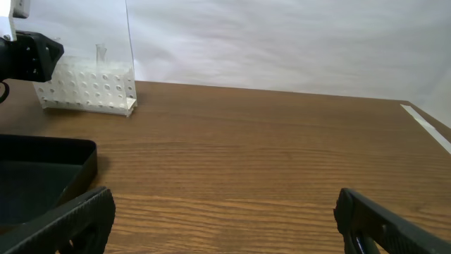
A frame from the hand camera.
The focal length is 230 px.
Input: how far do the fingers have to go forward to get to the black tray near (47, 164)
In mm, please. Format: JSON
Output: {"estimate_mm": 192}
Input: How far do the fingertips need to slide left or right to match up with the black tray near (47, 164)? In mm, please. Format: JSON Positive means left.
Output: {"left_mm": 263}
